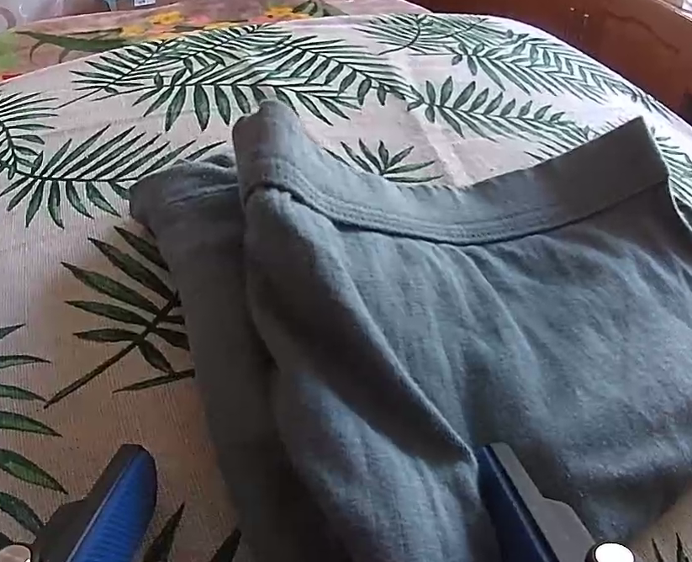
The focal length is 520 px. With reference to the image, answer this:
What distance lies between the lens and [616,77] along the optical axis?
36.8 cm

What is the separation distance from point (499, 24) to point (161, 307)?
0.404 meters

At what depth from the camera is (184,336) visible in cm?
15.1

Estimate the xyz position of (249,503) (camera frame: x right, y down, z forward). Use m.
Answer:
(-0.021, 0.049, 0.107)

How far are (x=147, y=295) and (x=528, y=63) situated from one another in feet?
1.068

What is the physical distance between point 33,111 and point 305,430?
0.859 ft

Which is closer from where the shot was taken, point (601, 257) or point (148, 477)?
point (148, 477)

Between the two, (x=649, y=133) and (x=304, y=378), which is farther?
(x=649, y=133)

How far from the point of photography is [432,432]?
103mm

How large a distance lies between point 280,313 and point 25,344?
0.090 metres

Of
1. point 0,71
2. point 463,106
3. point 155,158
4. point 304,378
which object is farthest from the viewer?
point 0,71

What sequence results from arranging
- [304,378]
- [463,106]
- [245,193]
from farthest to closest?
1. [463,106]
2. [245,193]
3. [304,378]

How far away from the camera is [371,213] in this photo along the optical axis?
0.152 m

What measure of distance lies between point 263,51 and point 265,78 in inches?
1.94

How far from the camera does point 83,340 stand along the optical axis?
144 millimetres

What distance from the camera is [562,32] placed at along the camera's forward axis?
4.385 ft

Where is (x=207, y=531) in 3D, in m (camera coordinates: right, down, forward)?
(-0.032, 0.058, 0.109)

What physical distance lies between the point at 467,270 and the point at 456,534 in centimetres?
8.2

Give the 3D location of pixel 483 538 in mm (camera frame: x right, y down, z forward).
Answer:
(28, 50, 93)

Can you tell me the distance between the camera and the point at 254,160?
132 millimetres

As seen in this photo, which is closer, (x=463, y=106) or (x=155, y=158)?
(x=155, y=158)

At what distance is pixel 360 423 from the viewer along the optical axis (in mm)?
101

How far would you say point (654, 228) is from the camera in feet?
0.582
